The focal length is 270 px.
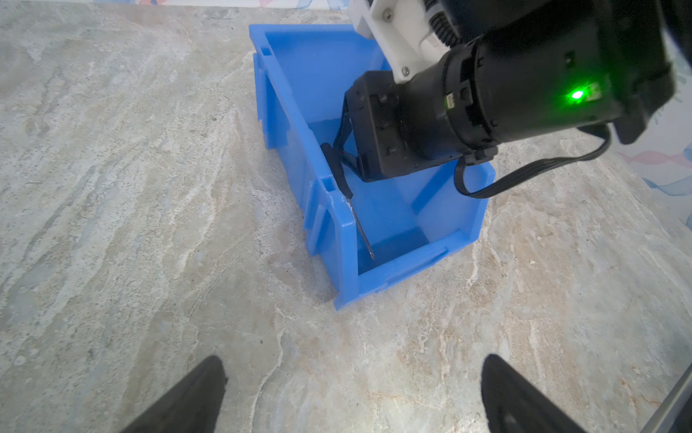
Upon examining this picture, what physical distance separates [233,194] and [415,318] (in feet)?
0.726

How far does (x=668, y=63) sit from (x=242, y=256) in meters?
0.285

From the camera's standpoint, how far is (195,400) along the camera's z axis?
0.252ft

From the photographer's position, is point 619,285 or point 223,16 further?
point 223,16

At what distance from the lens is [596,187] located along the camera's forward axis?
43.4 cm

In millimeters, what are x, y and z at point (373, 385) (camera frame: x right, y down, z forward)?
(24, 137, 232)

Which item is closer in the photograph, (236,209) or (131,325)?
(131,325)

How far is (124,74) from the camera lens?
31.9 cm

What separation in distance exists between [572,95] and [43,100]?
0.445m

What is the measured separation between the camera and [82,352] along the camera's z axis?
0.201 m

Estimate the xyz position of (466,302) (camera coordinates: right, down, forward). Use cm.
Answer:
(13.2, 8.7, 28.7)

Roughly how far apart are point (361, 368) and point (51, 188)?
0.315 meters

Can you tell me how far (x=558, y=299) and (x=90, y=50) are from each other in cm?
62.7

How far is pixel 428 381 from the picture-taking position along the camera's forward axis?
244 millimetres

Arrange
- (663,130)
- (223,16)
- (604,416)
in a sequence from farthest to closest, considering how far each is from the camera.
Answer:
(663,130)
(223,16)
(604,416)

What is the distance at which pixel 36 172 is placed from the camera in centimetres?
25.0

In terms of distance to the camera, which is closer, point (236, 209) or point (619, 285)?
point (236, 209)

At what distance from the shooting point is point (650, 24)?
0.089 metres

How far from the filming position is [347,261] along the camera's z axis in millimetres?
184

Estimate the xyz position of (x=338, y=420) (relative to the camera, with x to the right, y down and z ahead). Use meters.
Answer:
(-0.005, 0.153, 0.216)

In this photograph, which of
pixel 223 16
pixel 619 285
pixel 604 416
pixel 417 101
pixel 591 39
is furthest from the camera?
pixel 223 16

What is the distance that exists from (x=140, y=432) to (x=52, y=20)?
0.489m

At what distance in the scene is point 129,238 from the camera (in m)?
0.241
